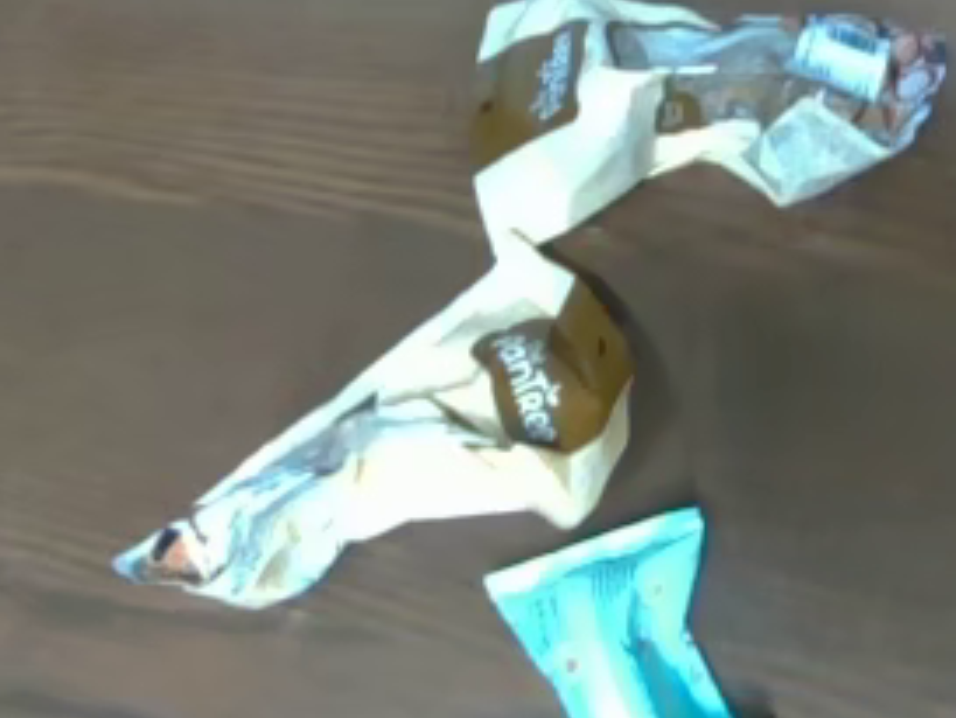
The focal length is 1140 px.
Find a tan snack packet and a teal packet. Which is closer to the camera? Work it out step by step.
Tan snack packet: pixel (632, 89), depth ~ 49.3 cm
Teal packet: pixel (593, 604), depth ~ 40.4 cm
Depths: 40.4 < 49.3
Closer to the camera: teal packet
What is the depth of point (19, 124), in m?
0.62
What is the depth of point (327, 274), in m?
0.54
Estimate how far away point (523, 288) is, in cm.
49.7
